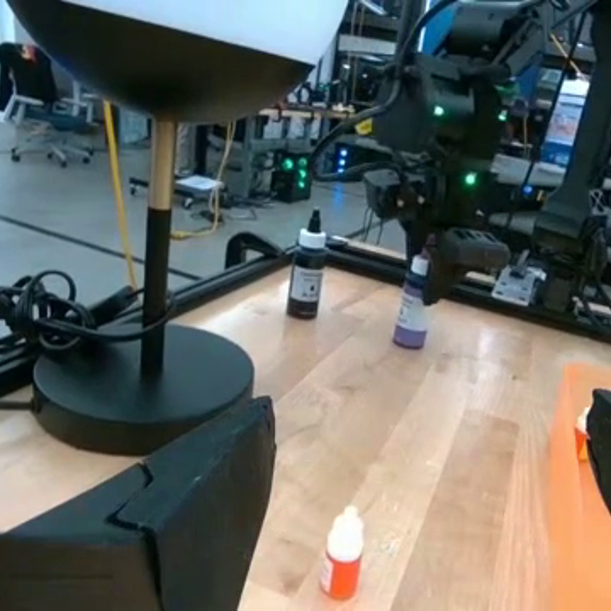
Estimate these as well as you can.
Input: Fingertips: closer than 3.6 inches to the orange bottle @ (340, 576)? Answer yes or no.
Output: no
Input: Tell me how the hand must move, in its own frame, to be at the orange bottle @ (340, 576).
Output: left by 1.1 inches, down by 6.4 inches, forward by 4.6 inches
